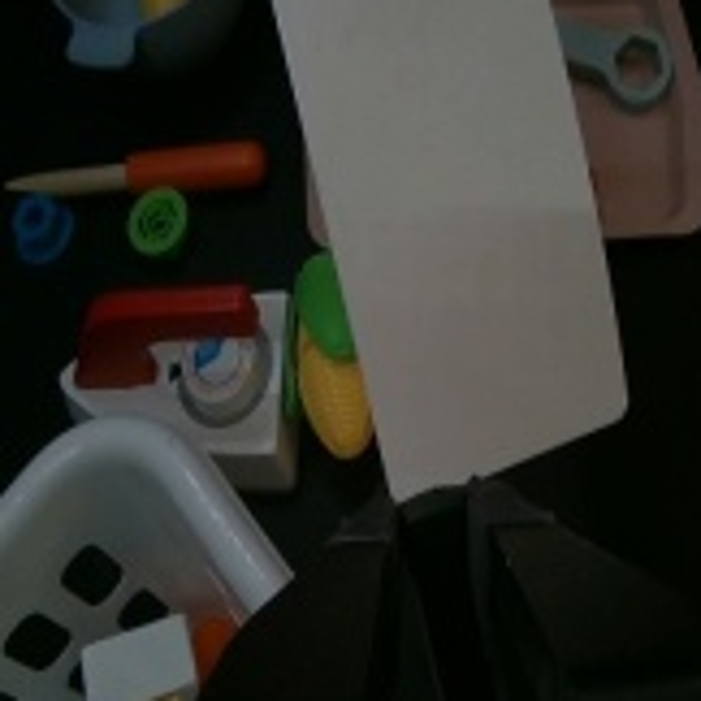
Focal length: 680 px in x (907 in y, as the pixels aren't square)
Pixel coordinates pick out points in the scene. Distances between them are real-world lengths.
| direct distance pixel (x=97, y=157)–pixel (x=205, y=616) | 25.2 centimetres |
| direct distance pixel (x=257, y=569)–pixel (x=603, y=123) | 29.0 centimetres |
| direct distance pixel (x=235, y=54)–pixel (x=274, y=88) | 3.6 centimetres |
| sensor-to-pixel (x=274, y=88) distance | 43.1 centimetres |
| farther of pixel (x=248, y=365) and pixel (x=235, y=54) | pixel (x=235, y=54) |
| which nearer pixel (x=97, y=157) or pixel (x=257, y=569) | pixel (x=257, y=569) |
